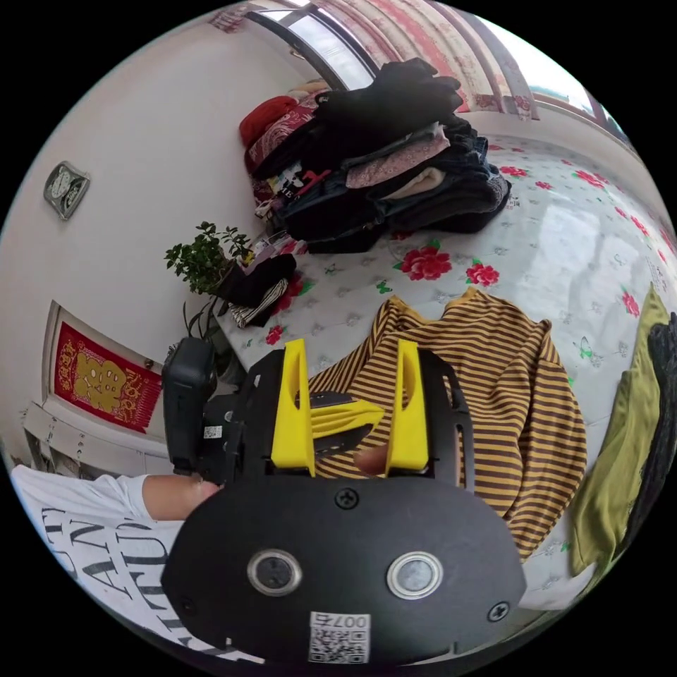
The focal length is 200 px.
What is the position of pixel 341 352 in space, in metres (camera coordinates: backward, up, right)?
(-0.557, -0.028, 0.007)

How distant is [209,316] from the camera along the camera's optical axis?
4.359ft

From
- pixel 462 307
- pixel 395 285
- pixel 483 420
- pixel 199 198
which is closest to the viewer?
pixel 483 420

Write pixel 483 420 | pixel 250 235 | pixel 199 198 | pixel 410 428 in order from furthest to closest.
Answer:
pixel 250 235, pixel 199 198, pixel 483 420, pixel 410 428

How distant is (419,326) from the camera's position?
0.439 m

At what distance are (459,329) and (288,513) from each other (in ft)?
1.526

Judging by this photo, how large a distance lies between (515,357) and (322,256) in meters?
0.814

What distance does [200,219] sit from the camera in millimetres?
1034

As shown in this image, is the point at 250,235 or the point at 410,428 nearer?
the point at 410,428

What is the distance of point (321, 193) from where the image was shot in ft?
1.929

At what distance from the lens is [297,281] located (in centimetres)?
85.1

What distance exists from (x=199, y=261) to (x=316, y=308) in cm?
75.7

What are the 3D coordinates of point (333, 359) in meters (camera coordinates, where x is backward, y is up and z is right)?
(-0.560, -0.046, -0.015)

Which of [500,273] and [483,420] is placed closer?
[483,420]

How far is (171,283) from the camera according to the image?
1.064m

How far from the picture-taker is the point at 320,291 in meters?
0.735

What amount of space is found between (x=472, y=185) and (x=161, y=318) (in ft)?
5.967

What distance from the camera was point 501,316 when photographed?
14.19 inches

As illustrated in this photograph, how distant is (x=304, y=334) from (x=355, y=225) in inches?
18.02

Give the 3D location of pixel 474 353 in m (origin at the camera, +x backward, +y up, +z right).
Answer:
(-0.367, -0.023, 0.290)

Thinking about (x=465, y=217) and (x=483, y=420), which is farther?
(x=465, y=217)

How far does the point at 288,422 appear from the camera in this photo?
0.230 ft

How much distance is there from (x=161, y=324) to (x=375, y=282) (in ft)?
4.890
